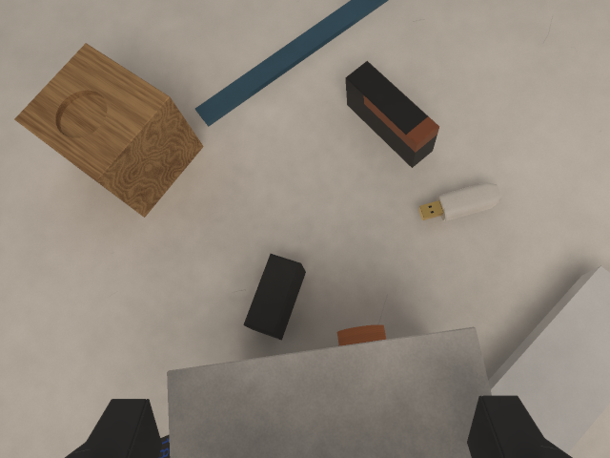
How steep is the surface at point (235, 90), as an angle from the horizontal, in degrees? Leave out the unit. 0
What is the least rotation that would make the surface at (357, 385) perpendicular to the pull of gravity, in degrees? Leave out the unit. 0
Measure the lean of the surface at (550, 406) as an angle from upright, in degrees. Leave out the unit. 90
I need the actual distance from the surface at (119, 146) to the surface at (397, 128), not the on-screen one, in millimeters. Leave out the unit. 156
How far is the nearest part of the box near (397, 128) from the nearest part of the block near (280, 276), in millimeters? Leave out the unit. 93
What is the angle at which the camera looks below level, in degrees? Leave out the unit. 71
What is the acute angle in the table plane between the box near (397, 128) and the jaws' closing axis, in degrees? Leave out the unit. 51
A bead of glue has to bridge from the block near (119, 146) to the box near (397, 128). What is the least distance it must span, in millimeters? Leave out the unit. 100
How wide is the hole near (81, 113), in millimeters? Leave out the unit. 31
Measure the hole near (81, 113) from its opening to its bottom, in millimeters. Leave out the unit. 5
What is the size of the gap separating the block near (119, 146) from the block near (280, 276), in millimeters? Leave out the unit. 91
